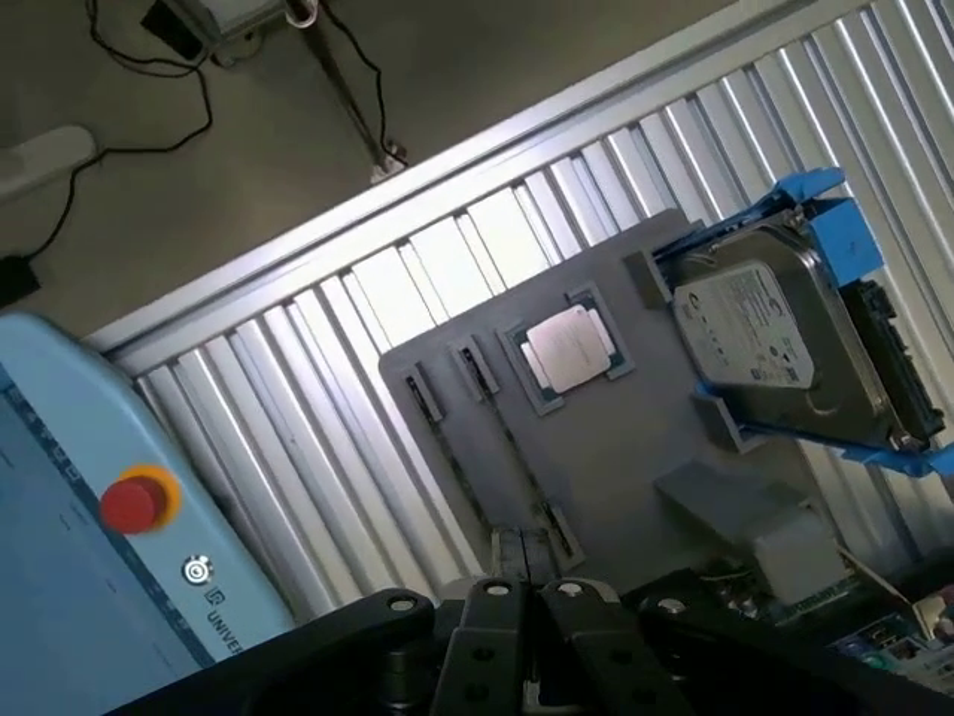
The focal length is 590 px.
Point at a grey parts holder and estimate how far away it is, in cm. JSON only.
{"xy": [626, 431], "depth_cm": 35.7}
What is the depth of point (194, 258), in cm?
118.6
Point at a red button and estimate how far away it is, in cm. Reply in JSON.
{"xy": [133, 500], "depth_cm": 30.2}
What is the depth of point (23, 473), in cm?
32.3
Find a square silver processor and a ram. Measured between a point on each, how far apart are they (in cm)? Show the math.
Square silver processor: at (570, 349), depth ≈ 34.2 cm
Ram: at (519, 451), depth ≈ 35.4 cm
Gap across the image ≈ 6.7 cm
Depth gap = 35.4 - 34.2 = 1.2 cm
Straight-line distance = sqrt(gap across the image^2 + depth gap^2) = sqrt(6.7^2 + 1.2^2) = 6.8 cm
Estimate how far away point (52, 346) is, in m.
0.316
